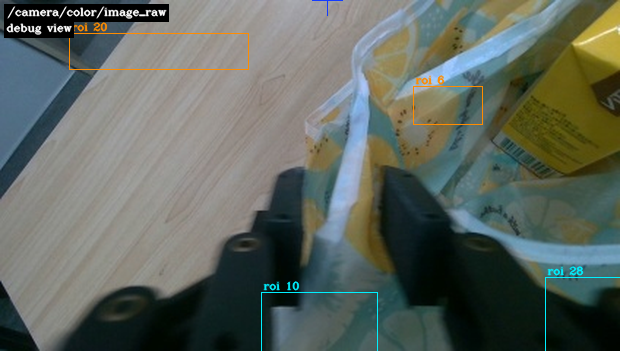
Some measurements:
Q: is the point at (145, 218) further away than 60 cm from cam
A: No
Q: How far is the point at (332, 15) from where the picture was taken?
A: Roughly 25.9 cm from the viewpoint.
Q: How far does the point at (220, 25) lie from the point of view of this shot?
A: Roughly 29.4 cm.
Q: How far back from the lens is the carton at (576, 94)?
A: The depth is 11.9 cm.
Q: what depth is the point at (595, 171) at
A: About 16.4 cm.
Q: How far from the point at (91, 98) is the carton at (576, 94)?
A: Roughly 38.9 cm in a straight line.
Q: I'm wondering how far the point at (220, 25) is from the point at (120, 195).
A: Estimated: 18.1 cm.
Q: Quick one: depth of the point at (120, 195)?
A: It's 28.8 cm away.
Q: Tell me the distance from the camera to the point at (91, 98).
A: I'd estimate 32.5 cm.
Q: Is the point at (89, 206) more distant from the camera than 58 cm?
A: No
